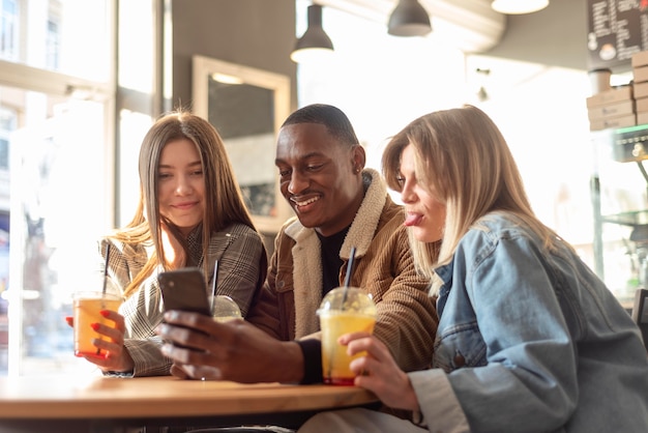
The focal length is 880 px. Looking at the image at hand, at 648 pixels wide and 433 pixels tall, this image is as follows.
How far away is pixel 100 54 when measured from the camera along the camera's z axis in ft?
17.8

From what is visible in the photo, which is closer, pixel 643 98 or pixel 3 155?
pixel 643 98

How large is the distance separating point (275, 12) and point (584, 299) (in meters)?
4.80

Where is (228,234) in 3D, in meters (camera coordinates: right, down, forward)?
(-0.26, 0.05, 2.34)

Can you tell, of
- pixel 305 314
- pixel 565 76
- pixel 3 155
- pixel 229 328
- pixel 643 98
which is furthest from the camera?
pixel 565 76

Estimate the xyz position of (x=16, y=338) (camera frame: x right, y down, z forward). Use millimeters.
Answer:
(-1709, 675, 4859)

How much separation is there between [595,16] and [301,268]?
384cm

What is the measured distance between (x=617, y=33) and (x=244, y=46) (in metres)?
2.34

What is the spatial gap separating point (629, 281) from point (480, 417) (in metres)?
3.12

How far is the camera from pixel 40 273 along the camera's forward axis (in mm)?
5016

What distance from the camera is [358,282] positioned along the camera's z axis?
6.98ft

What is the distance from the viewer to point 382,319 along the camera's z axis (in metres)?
1.72

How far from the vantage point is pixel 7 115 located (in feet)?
16.2

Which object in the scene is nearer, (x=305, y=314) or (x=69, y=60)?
(x=305, y=314)

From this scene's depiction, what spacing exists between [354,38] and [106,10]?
2.27 metres

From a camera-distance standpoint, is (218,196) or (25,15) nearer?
(218,196)

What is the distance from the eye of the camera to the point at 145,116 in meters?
5.30

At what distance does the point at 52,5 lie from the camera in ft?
17.0

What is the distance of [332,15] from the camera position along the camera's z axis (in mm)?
6918

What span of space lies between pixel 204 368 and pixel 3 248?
3.97 m

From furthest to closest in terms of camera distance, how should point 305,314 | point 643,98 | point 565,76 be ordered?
point 565,76
point 643,98
point 305,314

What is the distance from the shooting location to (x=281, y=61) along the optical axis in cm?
598

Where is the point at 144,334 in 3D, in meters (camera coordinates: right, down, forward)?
(-0.44, 0.29, 2.15)
